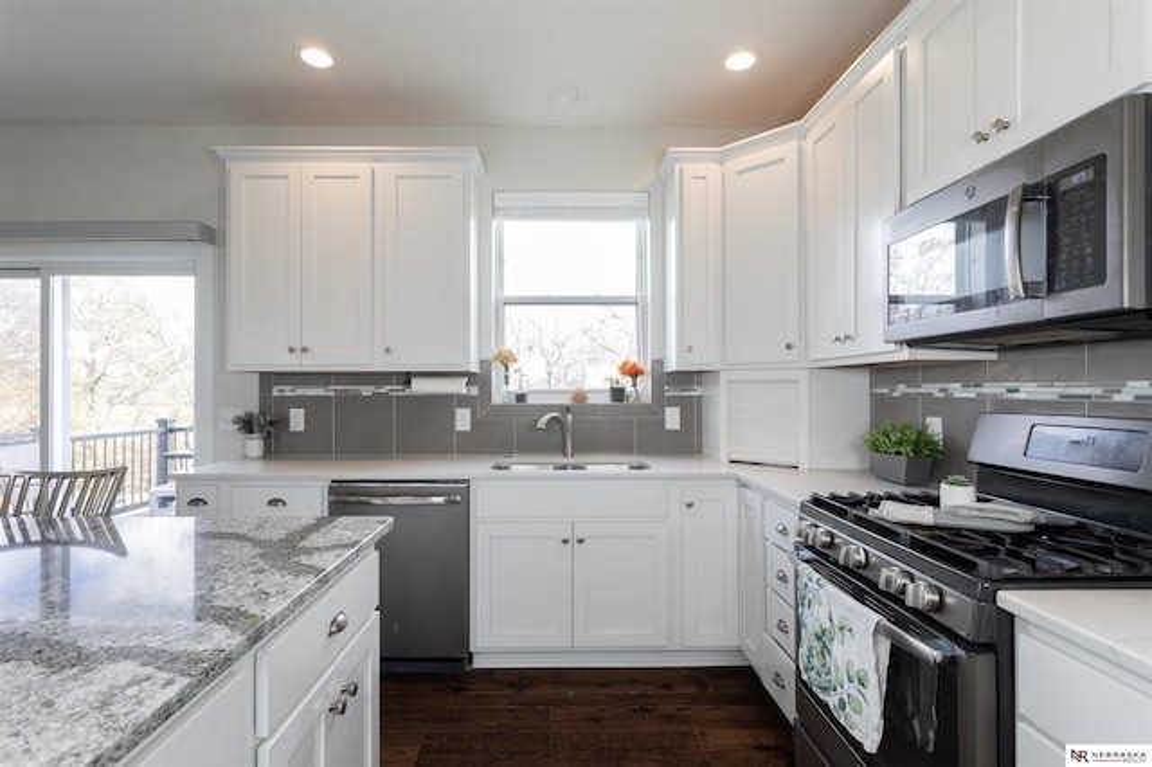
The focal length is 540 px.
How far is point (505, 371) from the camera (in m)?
3.014
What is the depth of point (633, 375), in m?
2.992
